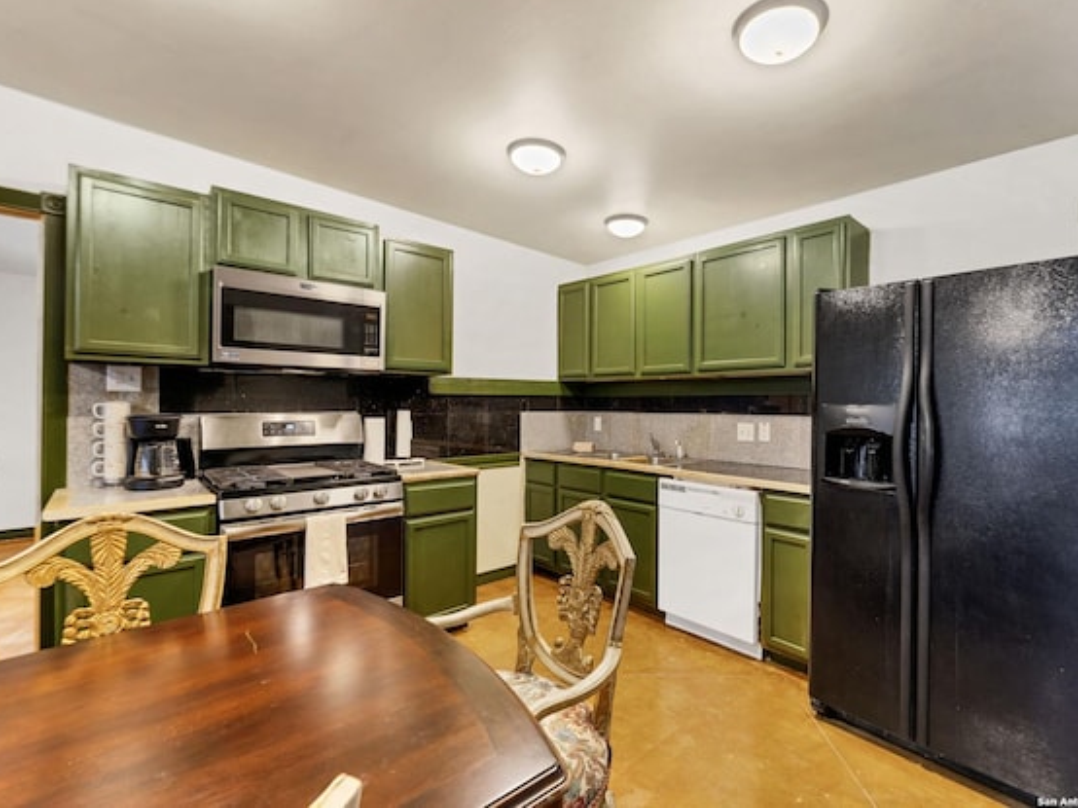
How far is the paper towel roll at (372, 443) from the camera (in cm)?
315.0
